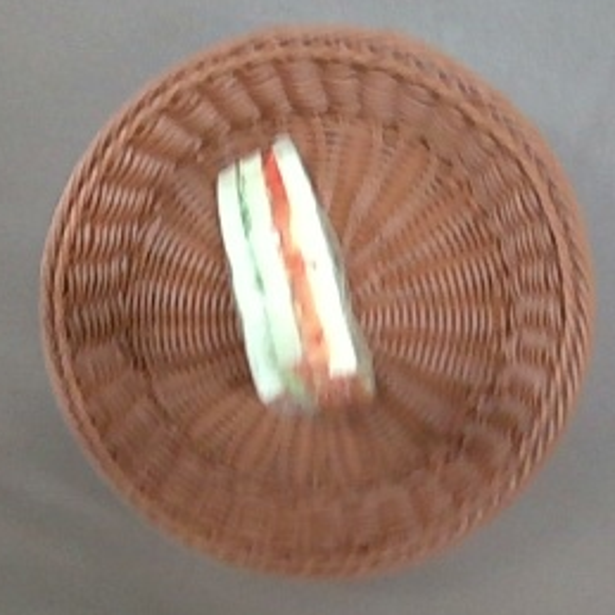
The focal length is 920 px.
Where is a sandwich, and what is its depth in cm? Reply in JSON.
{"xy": [293, 276], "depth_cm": 44.2}
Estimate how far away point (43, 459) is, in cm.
58.4
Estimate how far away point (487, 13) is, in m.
0.49
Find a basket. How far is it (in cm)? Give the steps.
Position in the image: (461, 407)
Edge pixels: (41, 302), (592, 302)
Size in the image = 592 - 41 = 551 px
Physical size ~ 29.1 cm
Distance from the camera = focal length * physical size / size in the image = 920 * 29.1 / 551 = 48.6 cm
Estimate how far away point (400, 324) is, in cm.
52.6
